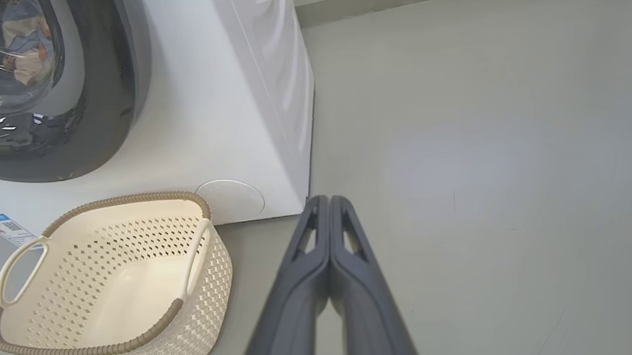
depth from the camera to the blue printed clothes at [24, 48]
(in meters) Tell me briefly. The blue printed clothes at [24, 48] sit about 0.437 m away.
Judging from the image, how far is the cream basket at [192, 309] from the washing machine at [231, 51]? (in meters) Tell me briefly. 0.286 m or so.
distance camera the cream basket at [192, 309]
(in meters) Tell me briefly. The camera is 0.412 m from the cream basket at [192, 309].
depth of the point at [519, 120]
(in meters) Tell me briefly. The camera is 0.603 m from the point at [519, 120].
